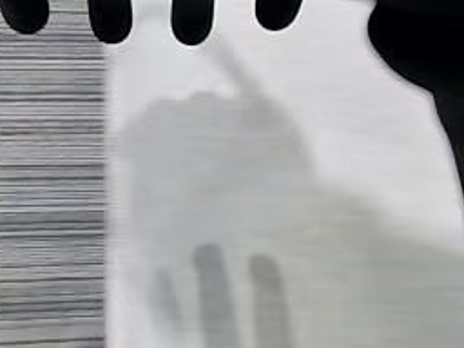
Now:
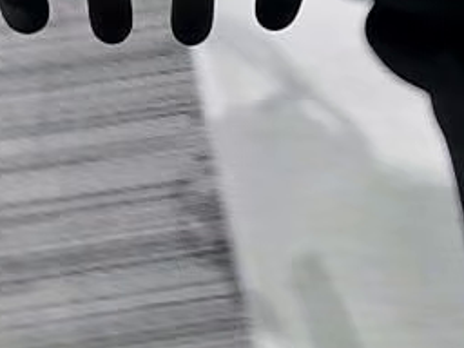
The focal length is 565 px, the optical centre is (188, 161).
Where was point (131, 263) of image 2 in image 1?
[45, 238]
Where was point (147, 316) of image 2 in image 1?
[53, 290]
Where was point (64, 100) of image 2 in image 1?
[4, 72]
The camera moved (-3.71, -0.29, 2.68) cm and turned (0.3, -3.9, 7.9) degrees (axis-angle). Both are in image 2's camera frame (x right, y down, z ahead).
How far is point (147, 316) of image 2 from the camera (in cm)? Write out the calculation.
In image 1: (53, 290)
Lens distortion: small
Without the rotation = (53, 290) rotated by (-0.3, 3.9, -7.9) degrees = (112, 306)
Shift in x = 112 - 147 = -35 px
Pixels from centre = 112 - 188 = -76 px
Depth = (focal length * move right - pixels from centre * move ahead) / shift = (565 * (-3.71) - (-76) * 2.68) / (-35) = (-2096.15 - (-203.68)) / (-35) = -1892.47 / (-35) = 54.1 cm
